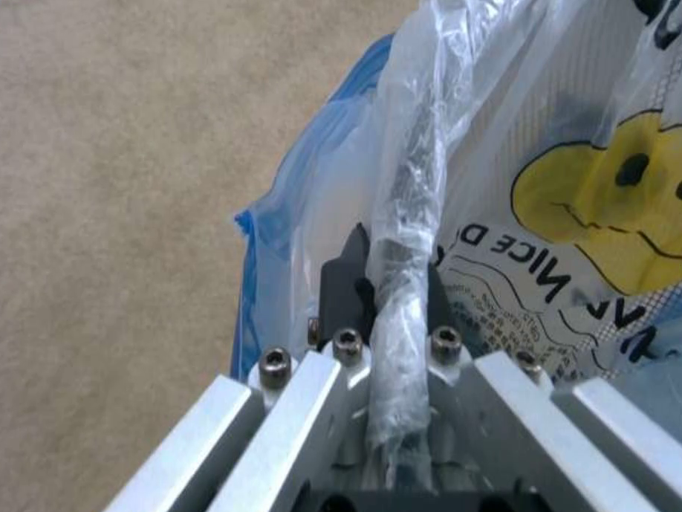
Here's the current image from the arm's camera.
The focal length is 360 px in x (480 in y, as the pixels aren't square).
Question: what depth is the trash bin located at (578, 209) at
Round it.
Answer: approx. 19 centimeters

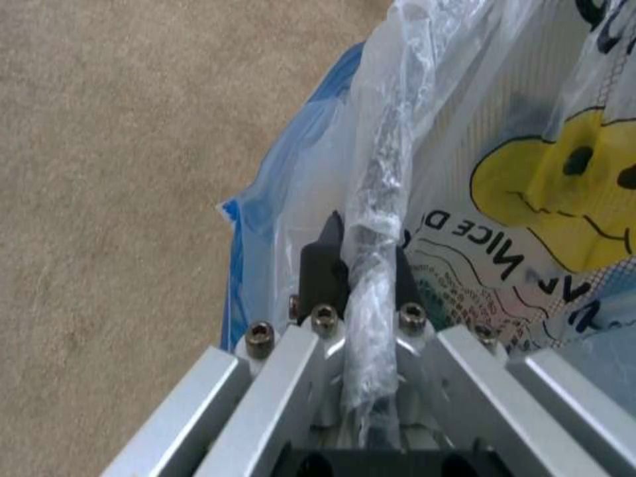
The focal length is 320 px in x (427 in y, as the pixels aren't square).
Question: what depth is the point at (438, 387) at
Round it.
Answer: approx. 9 centimeters

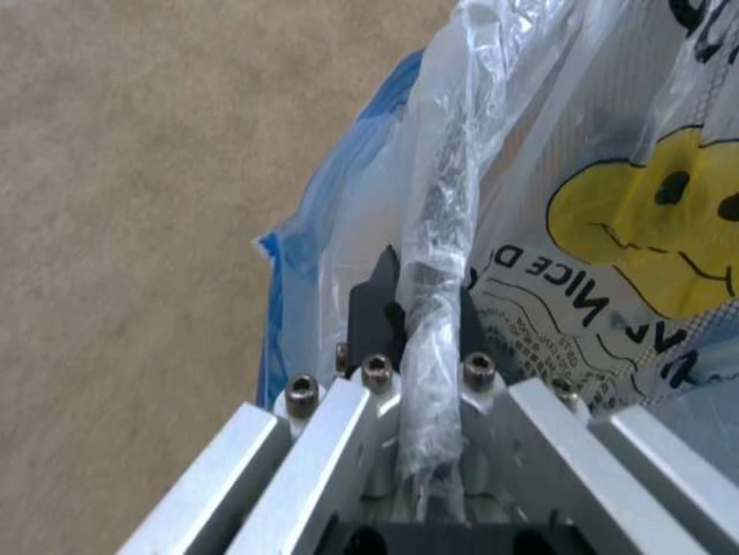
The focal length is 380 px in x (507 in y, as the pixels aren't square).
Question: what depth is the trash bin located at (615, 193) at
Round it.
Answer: approx. 18 centimeters

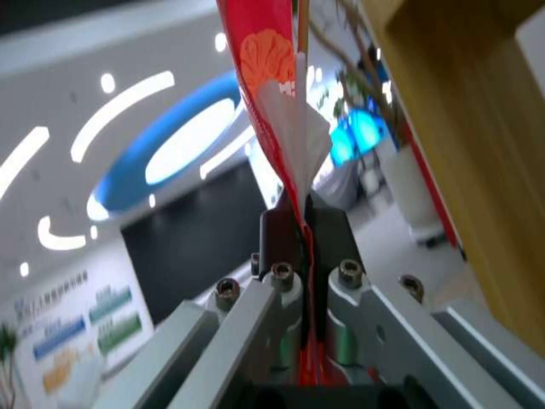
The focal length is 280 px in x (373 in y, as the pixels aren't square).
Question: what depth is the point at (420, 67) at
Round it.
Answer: approx. 52 centimeters

